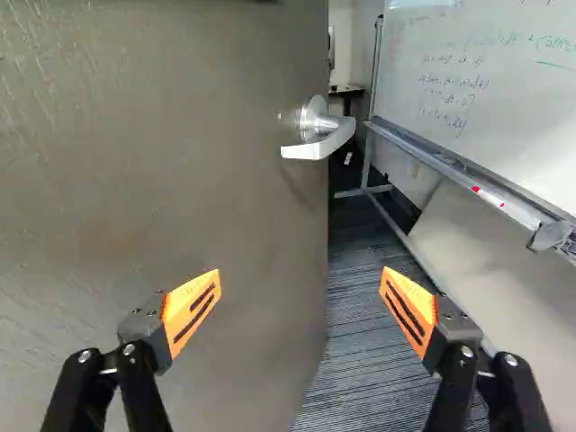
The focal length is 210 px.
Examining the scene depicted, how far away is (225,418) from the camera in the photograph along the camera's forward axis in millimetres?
365

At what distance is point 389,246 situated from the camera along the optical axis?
1504 mm

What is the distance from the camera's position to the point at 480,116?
2.484ft

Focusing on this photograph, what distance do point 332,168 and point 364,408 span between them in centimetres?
217.3

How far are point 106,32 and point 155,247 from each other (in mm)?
151

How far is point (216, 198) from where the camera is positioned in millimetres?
241

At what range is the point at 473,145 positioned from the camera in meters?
0.802

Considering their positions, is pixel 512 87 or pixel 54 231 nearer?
pixel 54 231

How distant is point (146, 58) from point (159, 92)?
2.1cm

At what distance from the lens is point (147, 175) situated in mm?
170

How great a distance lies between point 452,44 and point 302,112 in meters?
0.901

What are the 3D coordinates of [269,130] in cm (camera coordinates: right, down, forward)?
(-3.7, -13.2, 29.9)

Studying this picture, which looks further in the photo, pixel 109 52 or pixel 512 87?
pixel 512 87

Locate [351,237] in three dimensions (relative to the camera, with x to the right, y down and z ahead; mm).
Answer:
(413, 88, 1606)

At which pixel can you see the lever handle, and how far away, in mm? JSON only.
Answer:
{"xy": [319, 148], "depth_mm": 306}

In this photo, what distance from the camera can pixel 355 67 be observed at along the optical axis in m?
2.419

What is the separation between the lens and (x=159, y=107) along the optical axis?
0.543 feet

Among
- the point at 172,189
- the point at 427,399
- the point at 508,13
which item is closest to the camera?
the point at 172,189
